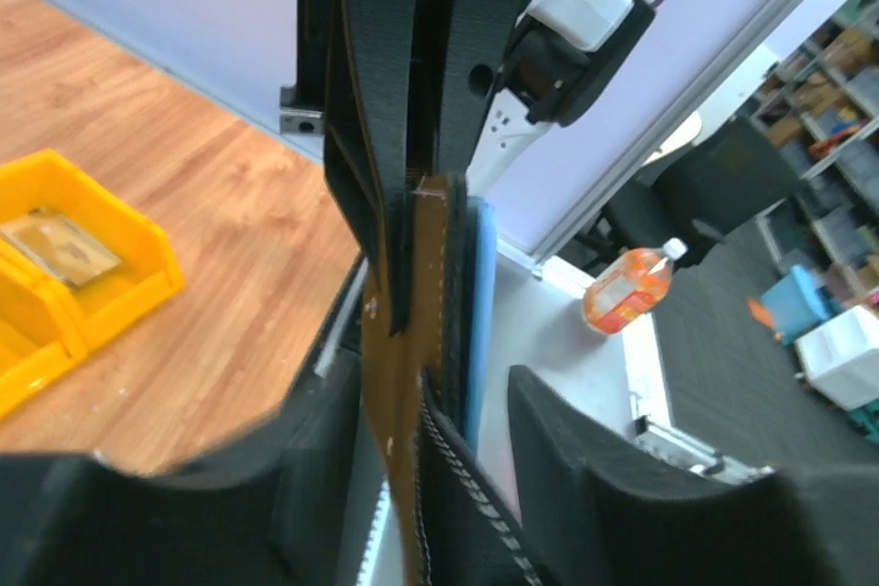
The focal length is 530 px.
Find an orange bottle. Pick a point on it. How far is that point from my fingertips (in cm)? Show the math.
Where the fingertips would meet: pixel (436, 364), depth: about 14.9 cm
Orange bottle: pixel (629, 287), depth: about 88.2 cm
Ahead = object depth - fingertip depth = 88.2 - 14.9 = 73.3 cm
Right of the fingertips: about 31.9 cm
Down from the fingertips: about -3.7 cm
Straight-line distance = sqrt(ahead^2 + right^2 + down^2) = sqrt(73.3^2 + 31.9^2 + (-3.7)^2) = 80.0 cm
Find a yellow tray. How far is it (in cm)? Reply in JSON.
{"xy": [39, 182], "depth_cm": 52.6}
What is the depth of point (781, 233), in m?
4.646
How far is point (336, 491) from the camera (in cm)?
10.9
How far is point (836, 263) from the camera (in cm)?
392.8
